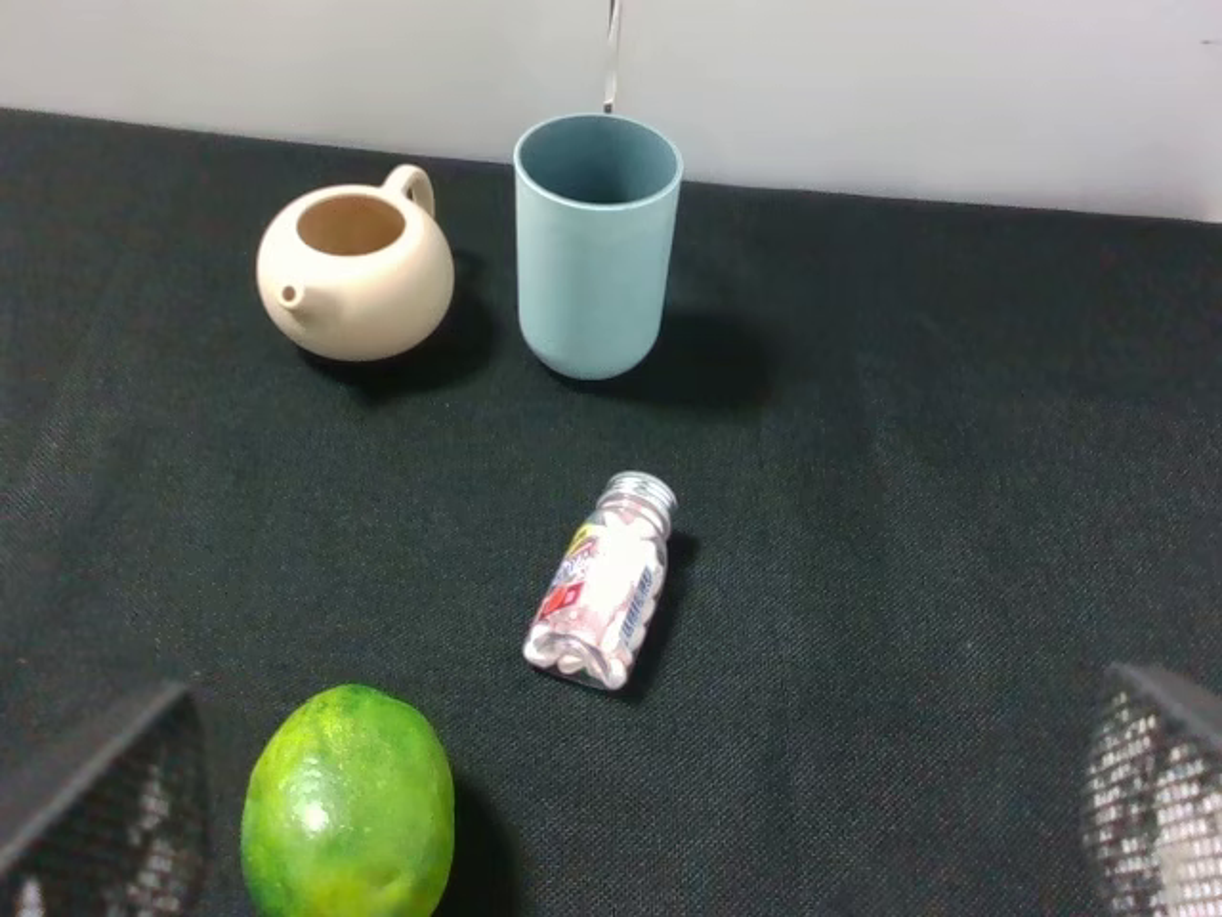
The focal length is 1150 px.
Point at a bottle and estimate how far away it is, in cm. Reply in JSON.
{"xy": [604, 604], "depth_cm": 41.1}
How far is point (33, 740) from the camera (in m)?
0.401
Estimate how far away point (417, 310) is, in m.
0.517
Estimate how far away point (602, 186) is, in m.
0.523
